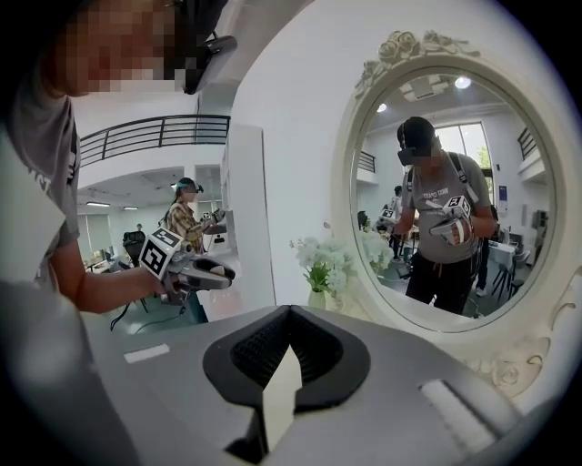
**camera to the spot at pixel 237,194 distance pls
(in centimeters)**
99.3 cm

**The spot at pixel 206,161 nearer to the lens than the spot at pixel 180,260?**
no

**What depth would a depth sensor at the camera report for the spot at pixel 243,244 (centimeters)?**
105.9 cm

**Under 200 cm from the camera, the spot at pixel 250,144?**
yes

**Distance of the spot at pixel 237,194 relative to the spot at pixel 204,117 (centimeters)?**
384.0 cm

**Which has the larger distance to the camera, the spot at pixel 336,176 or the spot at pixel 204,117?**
the spot at pixel 204,117

